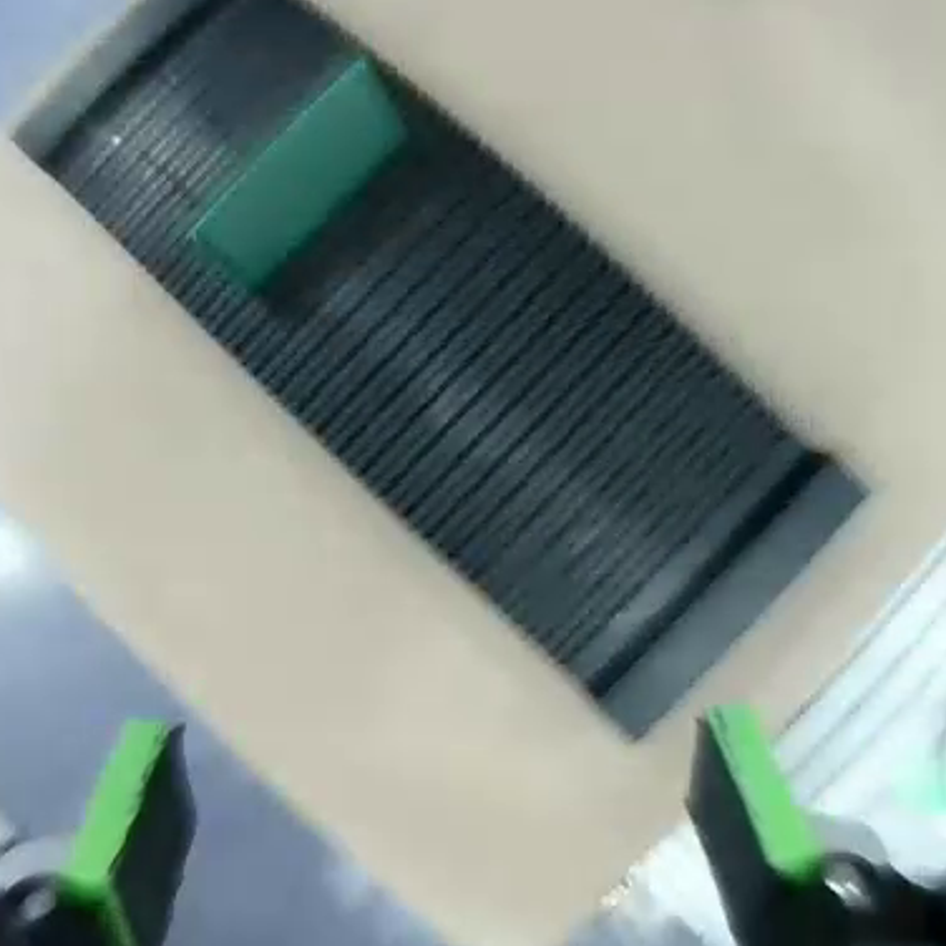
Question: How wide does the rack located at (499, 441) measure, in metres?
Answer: 0.172

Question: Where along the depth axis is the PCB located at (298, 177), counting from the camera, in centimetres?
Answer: 43.1

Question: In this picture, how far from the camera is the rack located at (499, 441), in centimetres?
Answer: 46.3

